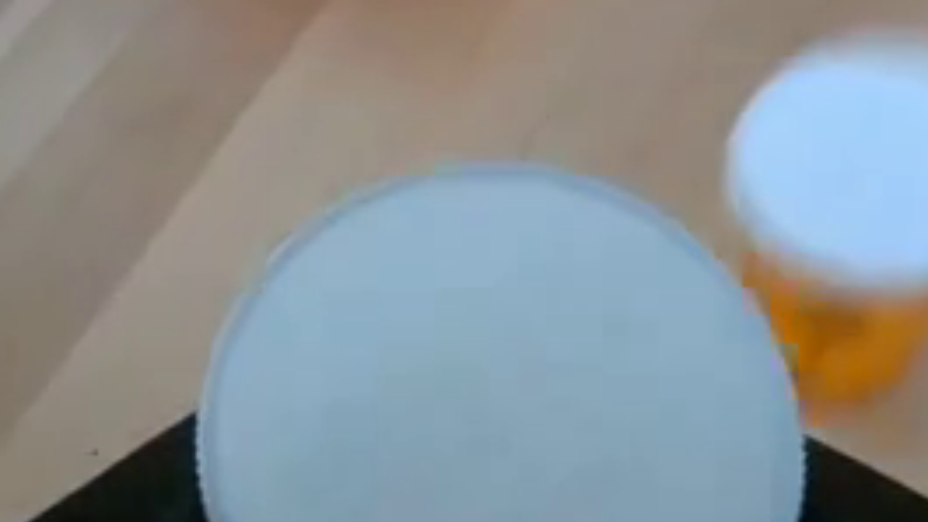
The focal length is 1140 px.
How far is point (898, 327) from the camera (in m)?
0.198
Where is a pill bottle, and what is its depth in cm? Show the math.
Location: (499, 457)
Endpoints: (197, 457), (803, 457)
Apparent size = 803 − 197 = 606 px
Actual size ≈ 4.9 cm
Depth = focal length × actual size ÷ apparent size = 1140 × 4.9 ÷ 606 = 9.2 cm
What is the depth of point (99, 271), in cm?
29.2
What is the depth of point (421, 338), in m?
0.097
